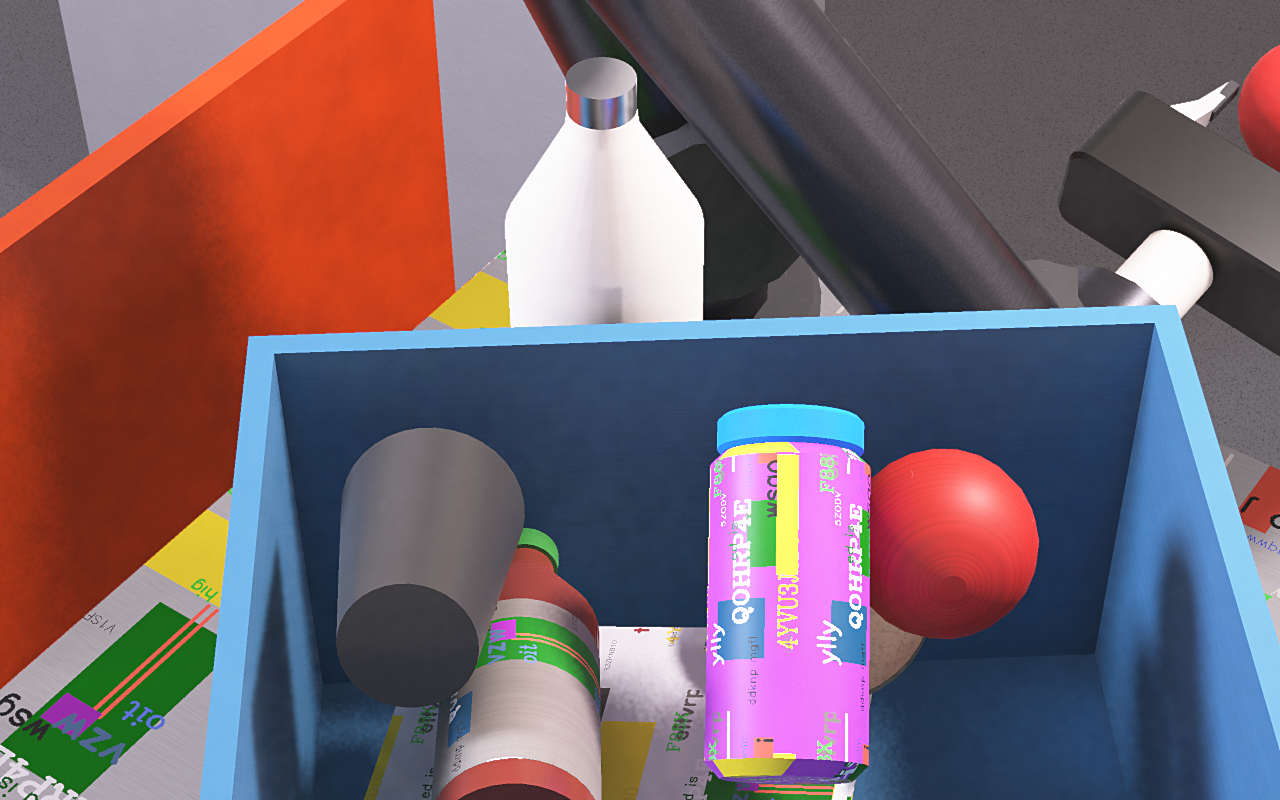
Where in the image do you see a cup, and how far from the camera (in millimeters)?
[422, 562], 934 millimeters

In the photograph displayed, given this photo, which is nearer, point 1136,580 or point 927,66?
point 1136,580

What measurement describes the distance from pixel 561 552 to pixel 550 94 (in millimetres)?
1160

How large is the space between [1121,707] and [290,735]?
386mm

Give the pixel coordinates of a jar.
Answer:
[788, 597]

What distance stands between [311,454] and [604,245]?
0.16 metres

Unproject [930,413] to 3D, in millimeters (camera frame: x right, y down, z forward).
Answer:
(128, 6, 1095)

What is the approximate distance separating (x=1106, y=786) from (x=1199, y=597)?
0.18 meters

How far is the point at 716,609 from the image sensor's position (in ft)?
3.16

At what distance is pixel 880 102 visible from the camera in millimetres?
1170

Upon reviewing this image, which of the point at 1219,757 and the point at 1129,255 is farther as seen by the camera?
the point at 1129,255

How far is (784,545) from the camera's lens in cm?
95.1

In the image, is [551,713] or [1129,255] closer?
[551,713]

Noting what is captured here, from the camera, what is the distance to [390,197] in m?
1.56

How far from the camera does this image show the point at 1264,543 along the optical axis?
4.166 feet

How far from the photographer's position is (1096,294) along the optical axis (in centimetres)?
124.5

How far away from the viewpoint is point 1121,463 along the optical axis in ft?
3.68

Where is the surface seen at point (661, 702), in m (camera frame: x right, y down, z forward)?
(0.009, 0.129, 1.057)

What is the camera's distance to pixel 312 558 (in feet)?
3.75
